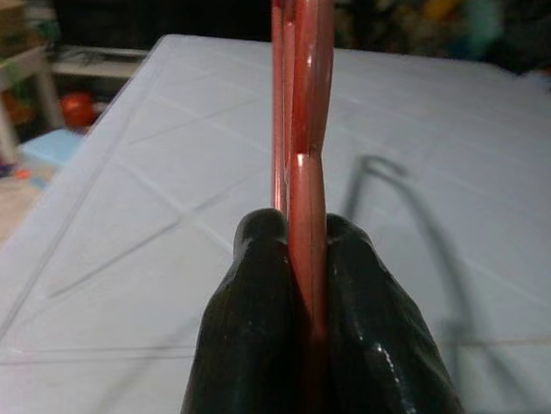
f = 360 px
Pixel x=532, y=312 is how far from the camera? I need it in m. 0.193 m.
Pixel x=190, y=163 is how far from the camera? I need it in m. 0.282 m.
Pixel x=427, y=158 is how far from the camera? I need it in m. 0.341 m.
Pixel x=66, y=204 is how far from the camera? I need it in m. 0.217 m.
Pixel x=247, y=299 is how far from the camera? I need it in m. 0.060 m.
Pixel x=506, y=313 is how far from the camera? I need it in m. 0.190 m.
